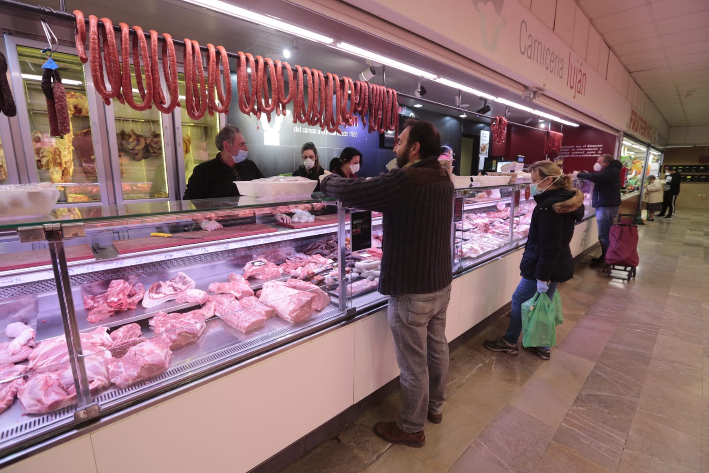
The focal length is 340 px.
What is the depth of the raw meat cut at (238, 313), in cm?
208.2
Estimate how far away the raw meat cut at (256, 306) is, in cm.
218.4
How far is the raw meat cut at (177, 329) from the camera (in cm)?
188.9
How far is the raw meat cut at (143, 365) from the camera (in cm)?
158.7
